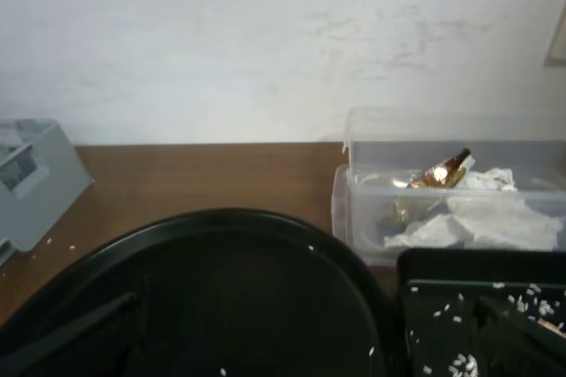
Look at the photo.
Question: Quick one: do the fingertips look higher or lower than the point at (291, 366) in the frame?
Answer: higher

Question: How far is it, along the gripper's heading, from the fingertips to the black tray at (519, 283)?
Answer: 21cm

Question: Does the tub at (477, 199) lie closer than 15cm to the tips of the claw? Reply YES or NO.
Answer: NO

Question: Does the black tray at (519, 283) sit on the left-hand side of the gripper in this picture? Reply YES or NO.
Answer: NO

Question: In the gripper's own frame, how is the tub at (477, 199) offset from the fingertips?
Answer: right by 16cm / down by 7cm / forward by 21cm

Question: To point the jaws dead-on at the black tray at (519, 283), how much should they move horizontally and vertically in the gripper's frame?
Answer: right by 22cm / down by 16cm

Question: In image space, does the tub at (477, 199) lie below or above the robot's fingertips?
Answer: above

